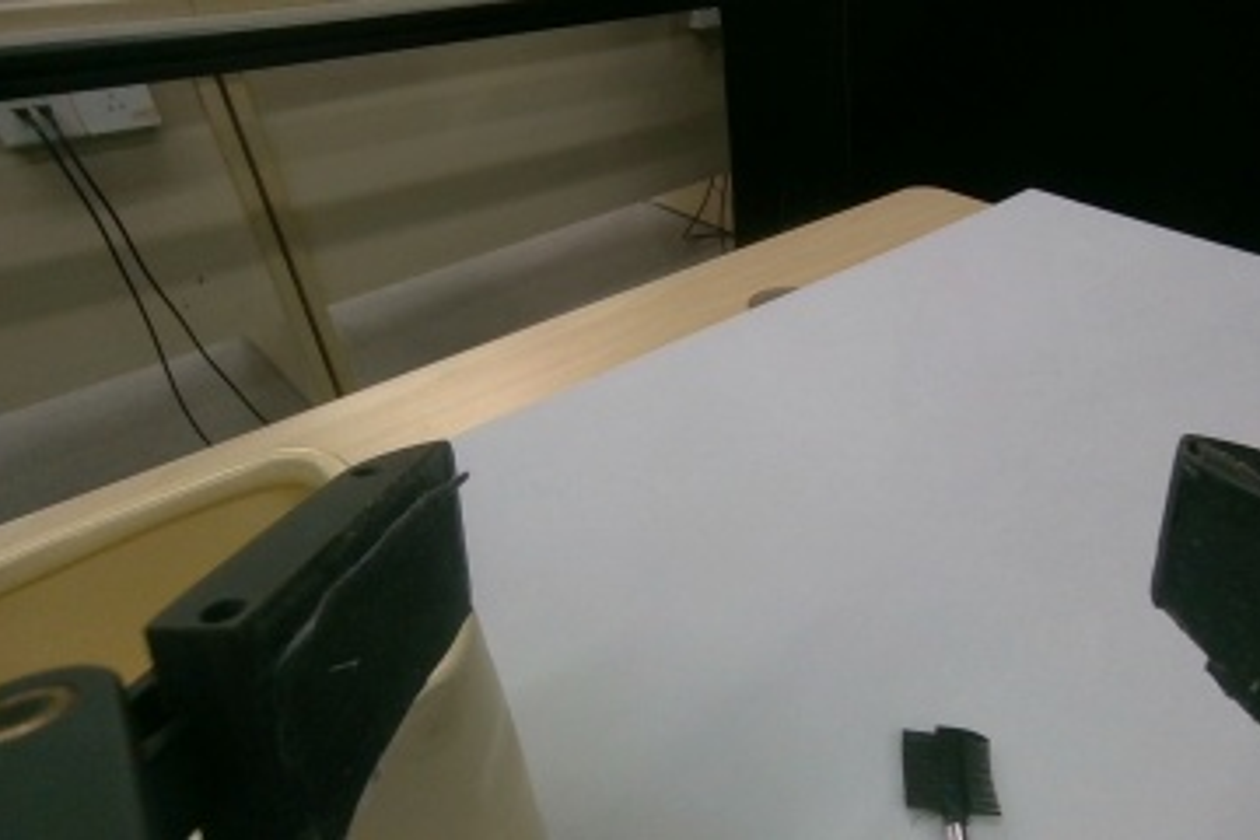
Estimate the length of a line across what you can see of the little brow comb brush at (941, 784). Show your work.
True size ≈ 2.3 cm
Endpoints: (908, 788), (988, 779)
Size in pixels = √((988 − 908)² + (788 − 779)²) = 81 px
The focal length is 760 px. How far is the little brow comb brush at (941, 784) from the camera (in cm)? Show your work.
Depth = focal length × true size / size in pixels = 760 × 2.3 / 81 = 21.6 cm
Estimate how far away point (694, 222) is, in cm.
206.9
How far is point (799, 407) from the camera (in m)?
0.356
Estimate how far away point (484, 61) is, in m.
1.362
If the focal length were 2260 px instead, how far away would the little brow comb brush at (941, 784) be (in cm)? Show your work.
Depth = focal length × true size / size in pixels = 2260 × 2.3 / 81 = 64.2 cm
